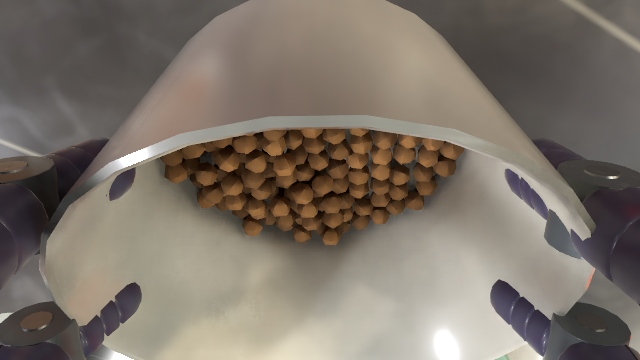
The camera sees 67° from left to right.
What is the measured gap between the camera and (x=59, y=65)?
249 millimetres

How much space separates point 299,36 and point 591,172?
0.249 feet

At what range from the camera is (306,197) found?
180 mm

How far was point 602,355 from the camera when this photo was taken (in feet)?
0.39

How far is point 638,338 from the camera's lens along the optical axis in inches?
11.52

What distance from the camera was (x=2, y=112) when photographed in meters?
0.26

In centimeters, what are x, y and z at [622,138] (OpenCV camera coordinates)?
(16.4, -2.3, 26.1)

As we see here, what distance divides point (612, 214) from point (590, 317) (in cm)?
4.8

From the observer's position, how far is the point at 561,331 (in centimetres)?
13.1

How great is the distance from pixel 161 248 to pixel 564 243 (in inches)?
4.98

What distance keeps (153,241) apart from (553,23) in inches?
8.59

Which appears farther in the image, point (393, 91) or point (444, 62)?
point (444, 62)

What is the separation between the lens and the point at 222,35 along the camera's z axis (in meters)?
0.12

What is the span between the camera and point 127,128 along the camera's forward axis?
10.1cm

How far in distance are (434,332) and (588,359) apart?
0.203ft

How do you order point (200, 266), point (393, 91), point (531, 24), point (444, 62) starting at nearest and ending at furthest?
point (393, 91)
point (444, 62)
point (200, 266)
point (531, 24)

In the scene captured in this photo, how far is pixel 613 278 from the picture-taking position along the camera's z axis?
0.10 metres

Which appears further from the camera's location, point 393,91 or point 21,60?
point 21,60

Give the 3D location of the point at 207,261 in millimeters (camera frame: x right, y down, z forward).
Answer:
(-43, 31, 185)

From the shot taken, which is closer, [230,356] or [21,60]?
[230,356]

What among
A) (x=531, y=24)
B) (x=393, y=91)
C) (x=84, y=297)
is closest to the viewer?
(x=393, y=91)

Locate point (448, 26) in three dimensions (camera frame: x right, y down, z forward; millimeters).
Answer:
(66, -78, 245)

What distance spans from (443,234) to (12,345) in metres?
0.14
